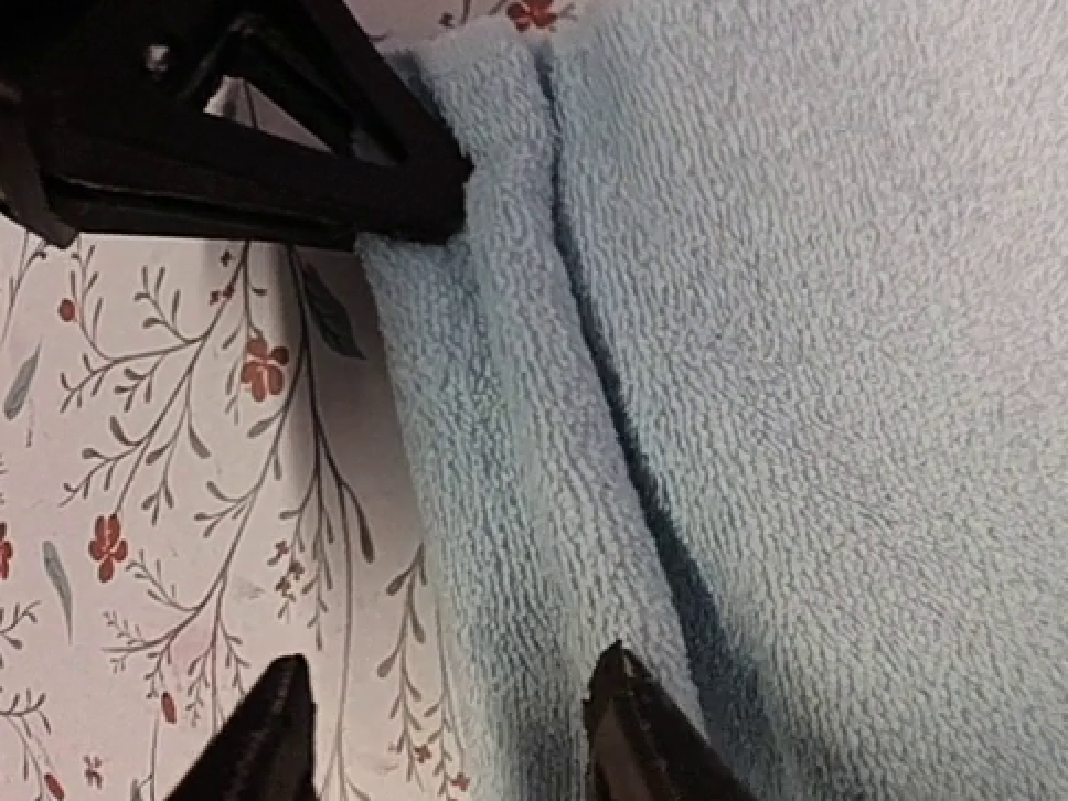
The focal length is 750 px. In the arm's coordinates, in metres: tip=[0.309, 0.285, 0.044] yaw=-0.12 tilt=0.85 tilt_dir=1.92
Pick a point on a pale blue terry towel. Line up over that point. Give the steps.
Pale blue terry towel: at (771, 356)
Where the gripper would land: (518, 658)
Error right in the picture ≈ 0.043 m
Error up in the picture ≈ 0.045 m
Picture right, in the arm's axes = (cos(yaw), sin(yaw)) = (cos(-0.12), sin(-0.12)) = (0.993, -0.120)
Picture up, in the arm's axes = (-sin(yaw), cos(yaw)) = (0.120, 0.993)
Move = error right × picture right + error up × picture up = 0.043 × (0.993, -0.120) + 0.045 × (0.120, 0.993) = (0.048, 0.040) m
Target = tip + move = (0.309, 0.285) + (0.048, 0.040) = (0.357, 0.325) m
Length of the move = √(0.048² + 0.040²) = 0.062 m
Lined up before moving (within 0.02 m)? 0.062 ≥ 0.02, so no
